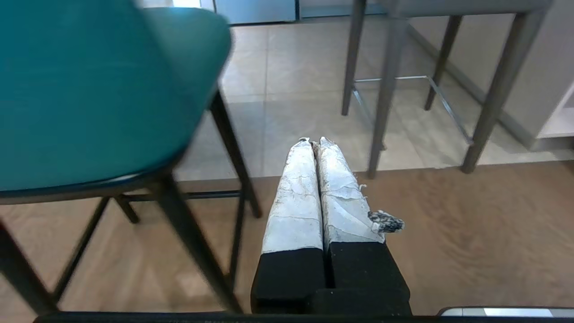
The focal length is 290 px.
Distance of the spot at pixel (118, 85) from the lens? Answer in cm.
24.0 cm, roughly.
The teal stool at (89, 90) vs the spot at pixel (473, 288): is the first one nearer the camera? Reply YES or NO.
YES
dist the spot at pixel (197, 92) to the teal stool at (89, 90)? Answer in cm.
Roughly 13.1 cm in a straight line.
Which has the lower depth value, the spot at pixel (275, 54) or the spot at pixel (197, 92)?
It's the spot at pixel (197, 92).
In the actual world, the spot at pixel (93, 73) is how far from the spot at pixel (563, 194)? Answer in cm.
About 132.8 cm, straight-line.
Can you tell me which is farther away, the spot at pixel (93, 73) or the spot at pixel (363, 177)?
The more distant is the spot at pixel (363, 177).
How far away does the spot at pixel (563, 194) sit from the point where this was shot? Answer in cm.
About 97.0 cm from the camera.
